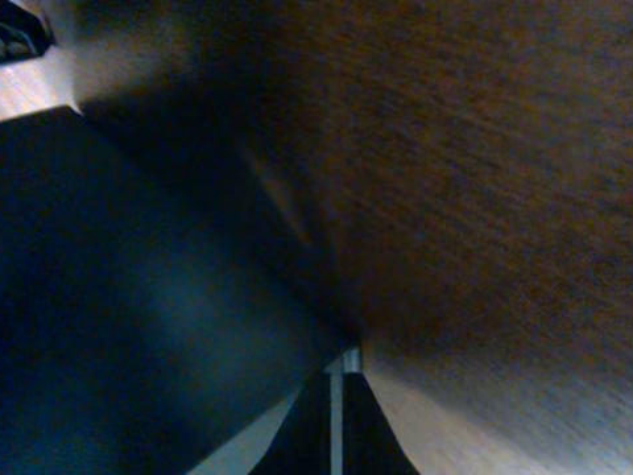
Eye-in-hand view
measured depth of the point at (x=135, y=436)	87 mm
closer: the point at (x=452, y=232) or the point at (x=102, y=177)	The point at (x=452, y=232)
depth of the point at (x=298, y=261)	104 mm
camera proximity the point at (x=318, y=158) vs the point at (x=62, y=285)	The point at (x=318, y=158)
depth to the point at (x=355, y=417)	70 mm
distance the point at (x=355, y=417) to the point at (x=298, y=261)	43 mm
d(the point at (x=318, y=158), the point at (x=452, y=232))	29 mm
